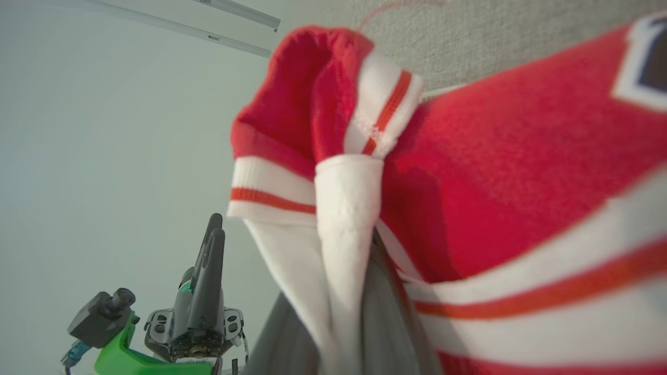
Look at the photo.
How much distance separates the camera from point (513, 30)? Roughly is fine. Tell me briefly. Depth: 0.11 meters.
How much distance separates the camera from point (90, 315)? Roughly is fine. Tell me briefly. Depth: 0.19 meters.
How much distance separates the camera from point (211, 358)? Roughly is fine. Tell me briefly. Depth: 0.20 meters.
